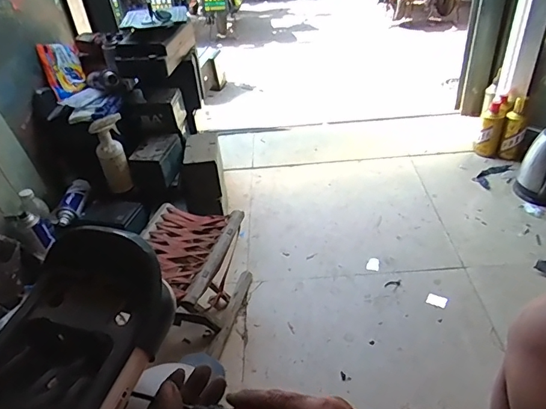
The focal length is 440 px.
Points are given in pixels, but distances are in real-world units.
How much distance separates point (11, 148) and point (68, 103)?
0.628 feet

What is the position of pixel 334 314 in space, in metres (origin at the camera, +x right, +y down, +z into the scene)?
(0.155, 0.276, 1.110)

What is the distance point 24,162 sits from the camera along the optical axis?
1162 millimetres

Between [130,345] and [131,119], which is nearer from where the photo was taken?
[130,345]

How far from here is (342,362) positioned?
996 mm

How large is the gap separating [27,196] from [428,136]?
1338mm

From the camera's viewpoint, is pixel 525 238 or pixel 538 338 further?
pixel 525 238

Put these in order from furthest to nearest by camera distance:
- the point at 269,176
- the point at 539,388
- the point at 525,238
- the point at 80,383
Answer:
the point at 269,176, the point at 525,238, the point at 539,388, the point at 80,383

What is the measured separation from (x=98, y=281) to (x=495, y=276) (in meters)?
1.016

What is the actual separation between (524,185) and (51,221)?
1354mm

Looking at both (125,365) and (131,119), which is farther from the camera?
(131,119)

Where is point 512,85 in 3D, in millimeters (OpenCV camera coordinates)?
(801, -397, 1476)

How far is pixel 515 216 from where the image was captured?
1.307 metres

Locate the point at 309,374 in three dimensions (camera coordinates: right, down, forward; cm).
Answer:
(8.2, 37.8, 98.3)

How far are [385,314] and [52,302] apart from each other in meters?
0.828

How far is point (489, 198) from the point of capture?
1.377 m

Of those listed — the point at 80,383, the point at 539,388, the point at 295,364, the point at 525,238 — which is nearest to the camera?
the point at 80,383

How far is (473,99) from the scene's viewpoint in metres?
1.803

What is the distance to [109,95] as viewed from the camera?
3.995 ft

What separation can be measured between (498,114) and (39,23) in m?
1.434

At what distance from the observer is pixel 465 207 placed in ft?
4.447

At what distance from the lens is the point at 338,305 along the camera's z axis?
1131mm

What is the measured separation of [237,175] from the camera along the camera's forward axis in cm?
159.7
